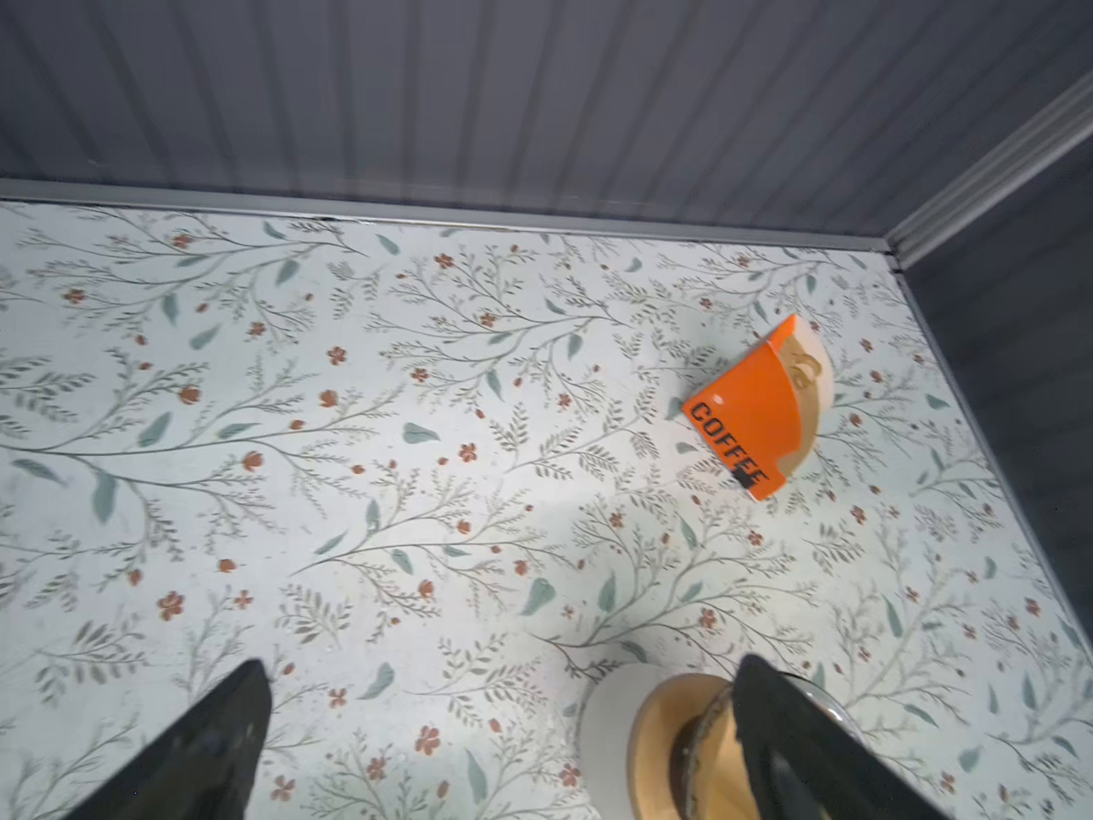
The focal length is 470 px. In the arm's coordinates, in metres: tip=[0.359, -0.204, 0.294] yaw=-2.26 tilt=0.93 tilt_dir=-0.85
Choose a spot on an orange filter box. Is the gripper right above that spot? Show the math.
Orange filter box: pixel (745, 412)
Going straight down, the gripper lands at: (416, 670)
Error right in the image ≈ 0.272 m
Error up in the image ≈ 0.188 m
Image right, in the arm's axes = (cos(yaw), sin(yaw)) = (cos(-2.26), sin(-2.26)) = (-0.636, -0.772)
Image up, in the arm's axes = (-sin(yaw), cos(yaw)) = (0.772, -0.636)
Move = error right × image right + error up × image up = 0.272 × (-0.636, -0.772) + 0.188 × (0.772, -0.636) = (-0.028, -0.330) m
New position = tip + move = (0.359, -0.204) + (-0.028, -0.330) = (0.331, -0.534) m
Length of the move = √((-0.028)² + (-0.330)²) = 0.331 m
Lined up (within 0.02 m)? 0.331 ≥ 0.02, so no
